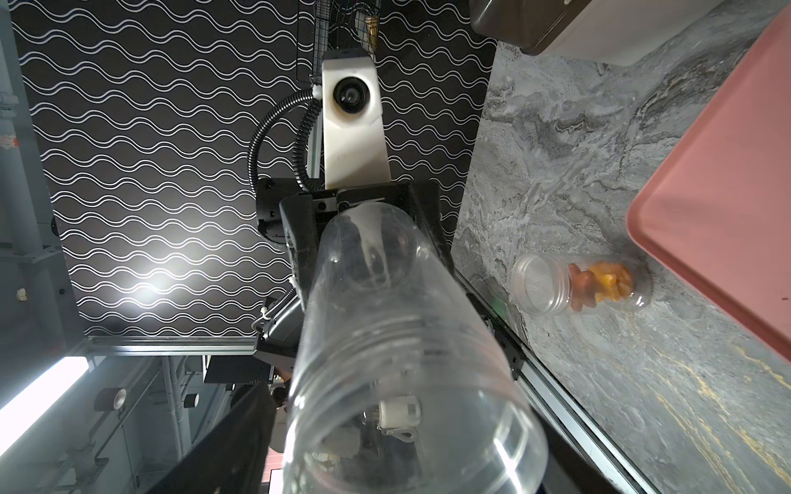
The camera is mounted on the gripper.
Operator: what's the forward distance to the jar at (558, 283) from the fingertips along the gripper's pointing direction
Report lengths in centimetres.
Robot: 16.9
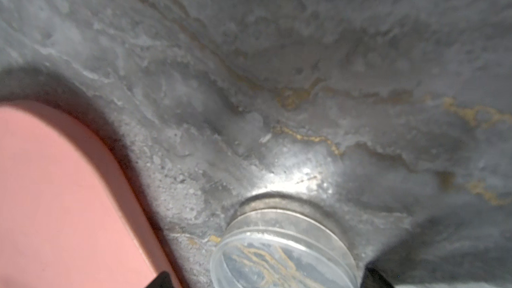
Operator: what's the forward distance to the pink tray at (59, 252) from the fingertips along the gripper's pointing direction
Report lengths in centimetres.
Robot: 5.3
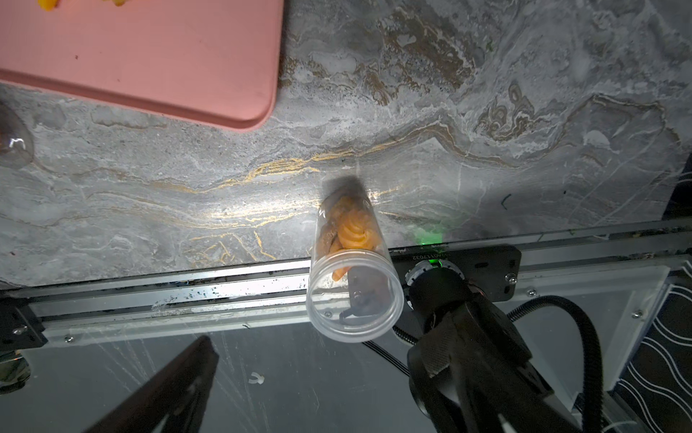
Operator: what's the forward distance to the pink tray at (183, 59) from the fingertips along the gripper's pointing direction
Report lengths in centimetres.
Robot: 17.8
